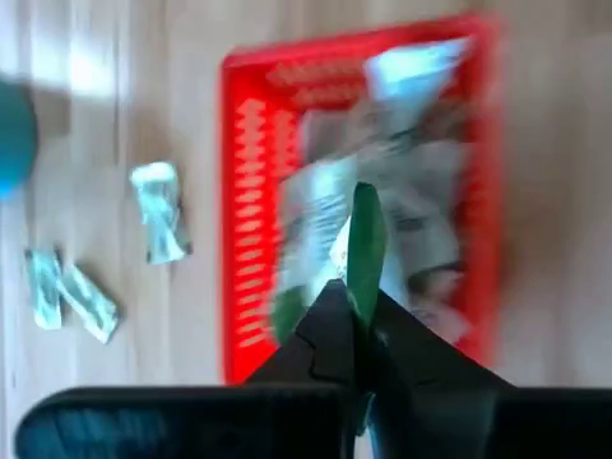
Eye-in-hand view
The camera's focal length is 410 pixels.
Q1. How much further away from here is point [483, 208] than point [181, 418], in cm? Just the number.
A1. 12.1

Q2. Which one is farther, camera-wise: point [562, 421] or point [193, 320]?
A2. point [193, 320]

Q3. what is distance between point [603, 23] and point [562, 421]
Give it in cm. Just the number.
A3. 20.0

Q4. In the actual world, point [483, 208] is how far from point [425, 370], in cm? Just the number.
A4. 11.1

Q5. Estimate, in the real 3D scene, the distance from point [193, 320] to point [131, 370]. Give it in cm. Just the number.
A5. 6.9

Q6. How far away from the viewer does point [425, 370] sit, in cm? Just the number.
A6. 6.3

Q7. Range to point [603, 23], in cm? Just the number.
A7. 17.0

